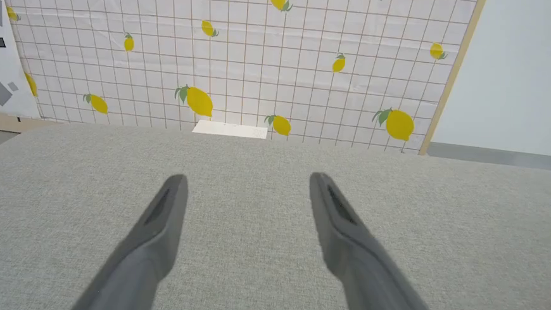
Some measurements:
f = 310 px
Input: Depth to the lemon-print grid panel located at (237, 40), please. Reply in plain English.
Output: It's about 78.7 cm away.
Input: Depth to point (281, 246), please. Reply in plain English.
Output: It's about 25.3 cm away.
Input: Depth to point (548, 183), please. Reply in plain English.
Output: It's about 40.4 cm away.
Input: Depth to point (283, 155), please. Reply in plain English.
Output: It's about 38.6 cm away.
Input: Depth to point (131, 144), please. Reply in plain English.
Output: It's about 37.5 cm away.
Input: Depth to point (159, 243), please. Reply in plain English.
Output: It's about 8.0 cm away.
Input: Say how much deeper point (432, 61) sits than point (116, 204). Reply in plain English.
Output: 52.2 cm farther.
